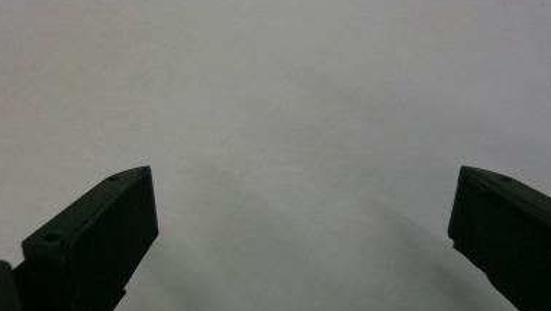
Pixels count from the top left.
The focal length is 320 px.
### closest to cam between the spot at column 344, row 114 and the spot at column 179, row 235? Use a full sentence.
Measured from the camera, the closer of the spot at column 344, row 114 and the spot at column 179, row 235 is the spot at column 179, row 235.

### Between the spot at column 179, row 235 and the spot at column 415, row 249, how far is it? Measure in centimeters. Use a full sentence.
The vector from the spot at column 415, row 249 to the spot at column 179, row 235 has a length of 8.7 cm.

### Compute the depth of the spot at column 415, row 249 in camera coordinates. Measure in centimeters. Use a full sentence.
The distance from the camera to the spot at column 415, row 249 comes out to 11.3 cm.

